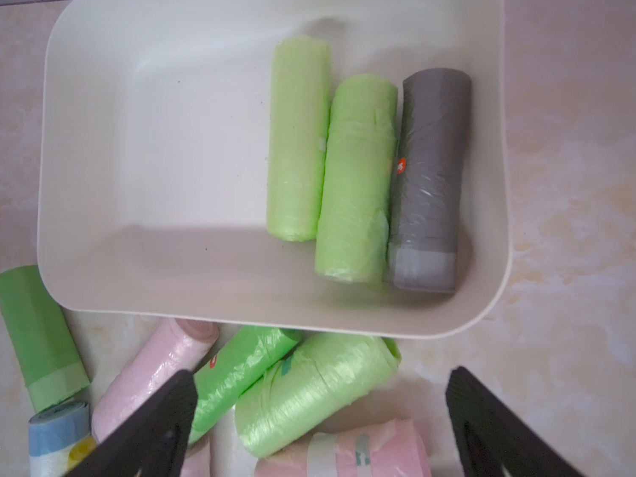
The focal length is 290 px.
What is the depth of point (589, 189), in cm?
21.1
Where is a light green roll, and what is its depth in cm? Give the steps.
Location: (354, 229)
Edge pixels: (348, 282), (367, 74)
Size in the image = √((367 − 348)² + (282 − 74)²) = 209 px
Actual size ≈ 14.0 cm
Distance from the camera = focal length × actual size ÷ size in the image = 290 × 14.0 ÷ 209 = 19.4 cm
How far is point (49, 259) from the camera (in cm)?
25.0
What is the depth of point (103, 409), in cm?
26.4
